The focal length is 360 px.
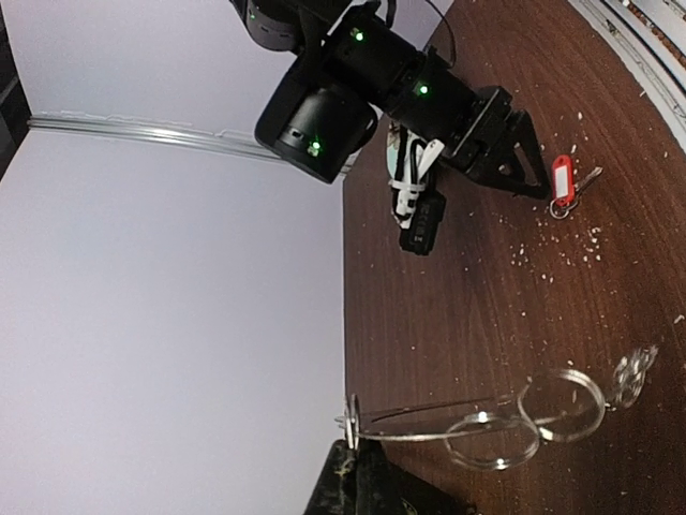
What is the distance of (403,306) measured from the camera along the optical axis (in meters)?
0.547

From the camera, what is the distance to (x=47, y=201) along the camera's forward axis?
0.654 metres

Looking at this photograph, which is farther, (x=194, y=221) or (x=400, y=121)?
(x=194, y=221)

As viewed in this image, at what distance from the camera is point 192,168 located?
0.830 meters

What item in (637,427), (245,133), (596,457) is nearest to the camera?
(637,427)

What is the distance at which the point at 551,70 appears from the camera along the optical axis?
0.298 m

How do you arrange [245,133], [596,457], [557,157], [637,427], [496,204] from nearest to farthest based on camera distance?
[637,427] < [596,457] < [557,157] < [496,204] < [245,133]

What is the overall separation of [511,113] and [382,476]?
249 millimetres

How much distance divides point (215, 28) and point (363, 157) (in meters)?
0.445

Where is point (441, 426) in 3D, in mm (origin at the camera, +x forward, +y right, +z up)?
(407, 108, -194)

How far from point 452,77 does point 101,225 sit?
0.800 m

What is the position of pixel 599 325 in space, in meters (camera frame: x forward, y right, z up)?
(0.234, 0.192, -0.044)

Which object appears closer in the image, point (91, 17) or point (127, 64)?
point (91, 17)

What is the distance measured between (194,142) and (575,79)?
86.6 centimetres

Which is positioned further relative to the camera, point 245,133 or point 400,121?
point 245,133

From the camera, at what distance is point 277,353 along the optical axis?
72.8cm

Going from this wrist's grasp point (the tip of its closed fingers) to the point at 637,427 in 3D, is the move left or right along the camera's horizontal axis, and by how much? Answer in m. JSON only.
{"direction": "right", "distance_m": 0.200}

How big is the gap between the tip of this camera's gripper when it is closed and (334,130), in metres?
0.194

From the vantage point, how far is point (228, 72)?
688 mm

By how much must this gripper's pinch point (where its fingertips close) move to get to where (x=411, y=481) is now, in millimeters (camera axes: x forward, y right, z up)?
(277, 67, -197)

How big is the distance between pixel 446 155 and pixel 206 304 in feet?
2.059

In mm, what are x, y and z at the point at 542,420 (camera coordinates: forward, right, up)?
(266, 165, -132)

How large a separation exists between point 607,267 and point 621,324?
0.153ft

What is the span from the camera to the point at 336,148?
229 millimetres

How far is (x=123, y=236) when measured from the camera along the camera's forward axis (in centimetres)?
70.3

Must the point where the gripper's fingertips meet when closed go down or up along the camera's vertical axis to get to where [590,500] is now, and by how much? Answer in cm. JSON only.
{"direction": "down", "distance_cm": 12.9}

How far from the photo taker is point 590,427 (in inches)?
8.70
